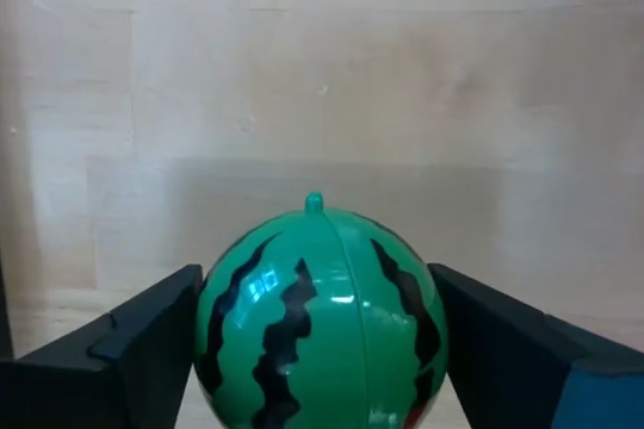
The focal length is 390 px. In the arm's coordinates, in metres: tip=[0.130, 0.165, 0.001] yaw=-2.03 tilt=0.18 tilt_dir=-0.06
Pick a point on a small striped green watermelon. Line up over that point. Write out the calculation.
Small striped green watermelon: pixel (317, 321)
Where the gripper would land: (322, 285)
Offset right in the picture ≈ -0.001 m
Offset up in the picture ≈ 0.007 m, after correcting for the viewing angle (in raw pixels, the point is below the landing spot)
Picture right, in the arm's axes = (cos(yaw), sin(yaw)) = (cos(-2.03), sin(-2.03)) = (-0.443, -0.896)
Picture up, in the arm's axes = (-sin(yaw), cos(yaw)) = (0.896, -0.443)
Move = offset right × picture right + offset up × picture up = -0.001 × (-0.443, -0.896) + 0.007 × (0.896, -0.443) = (0.007, -0.002) m
Goal = tip + move = (0.130, 0.165) + (0.007, -0.002) = (0.137, 0.163) m
Distance to move = √(0.007² + (-0.002)²) = 0.007 m
Lined up already (within 0.02 m)? 0.007 < 0.02, so yes
